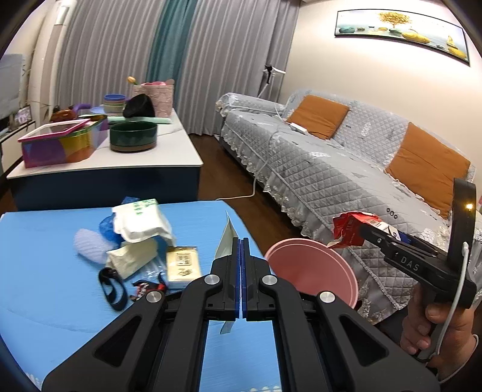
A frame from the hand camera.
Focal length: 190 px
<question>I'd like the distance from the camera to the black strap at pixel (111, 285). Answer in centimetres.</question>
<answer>20.7 cm.</answer>
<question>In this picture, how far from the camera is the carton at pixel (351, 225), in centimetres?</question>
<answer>22.1 cm.</answer>
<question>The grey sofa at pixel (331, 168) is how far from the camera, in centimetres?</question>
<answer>68.4 cm.</answer>
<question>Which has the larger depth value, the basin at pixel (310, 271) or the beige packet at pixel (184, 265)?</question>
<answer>The basin.</answer>
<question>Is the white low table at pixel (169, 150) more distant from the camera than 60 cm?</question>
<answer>No.</answer>
